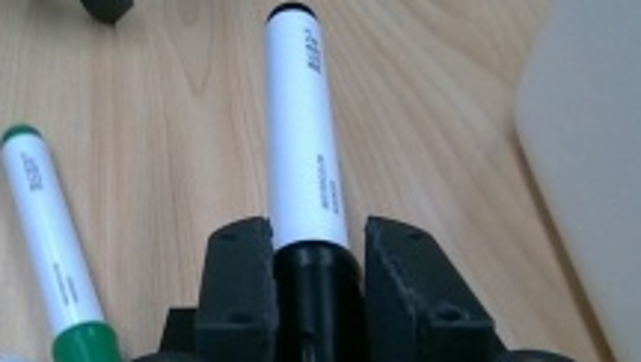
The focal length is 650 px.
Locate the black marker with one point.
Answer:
(307,167)

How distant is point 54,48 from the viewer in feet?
0.870

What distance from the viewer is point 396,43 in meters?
0.297

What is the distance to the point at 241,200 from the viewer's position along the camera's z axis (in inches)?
8.70

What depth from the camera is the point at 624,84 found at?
18.0 cm

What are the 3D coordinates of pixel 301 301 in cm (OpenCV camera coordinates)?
(-0.3, 1.8, 9.7)

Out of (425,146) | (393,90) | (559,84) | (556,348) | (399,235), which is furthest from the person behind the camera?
(393,90)

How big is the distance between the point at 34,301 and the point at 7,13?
0.155 metres

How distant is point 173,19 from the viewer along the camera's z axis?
29.1 cm

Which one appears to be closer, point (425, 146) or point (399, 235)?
point (399, 235)

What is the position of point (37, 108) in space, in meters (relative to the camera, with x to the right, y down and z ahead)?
(-0.108, -0.028, 0.240)

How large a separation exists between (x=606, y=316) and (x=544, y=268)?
0.102 feet

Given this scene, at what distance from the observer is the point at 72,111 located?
24.1cm

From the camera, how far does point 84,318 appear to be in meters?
0.163

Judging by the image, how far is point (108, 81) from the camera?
255 mm

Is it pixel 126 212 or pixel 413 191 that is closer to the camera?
pixel 126 212

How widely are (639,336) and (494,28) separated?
17.9 cm

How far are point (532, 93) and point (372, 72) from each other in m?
0.070
